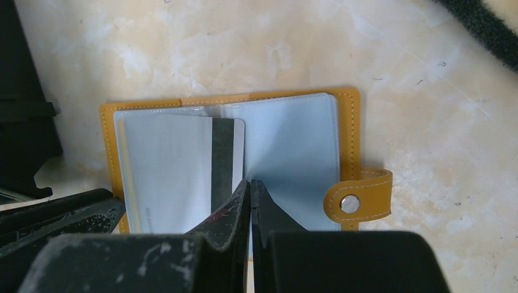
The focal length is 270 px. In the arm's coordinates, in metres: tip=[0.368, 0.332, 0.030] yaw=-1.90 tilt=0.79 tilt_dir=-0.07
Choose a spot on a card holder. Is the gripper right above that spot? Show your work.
Card holder: at (357, 199)
Going straight down, the gripper lands at: (256, 180)
Gap right in the picture ≈ 0.056 m
Gap up in the picture ≈ -0.003 m
Picture right, in the arm's axes = (cos(yaw), sin(yaw)) = (cos(-1.90), sin(-1.90)) = (-0.323, -0.946)
Picture up, in the arm's axes = (-sin(yaw), cos(yaw)) = (0.946, -0.323)
Move = gap right × picture right + gap up × picture up = 0.056 × (-0.323, -0.946) + (-0.003) × (0.946, -0.323) = (-0.021, -0.052) m
New position = tip + move = (0.368, 0.332) + (-0.021, -0.052) = (0.347, 0.280) m
Distance to move = √((-0.021)² + (-0.052)²) = 0.056 m
Lined up (within 0.02 m)? 0.056 ≥ 0.02, so no
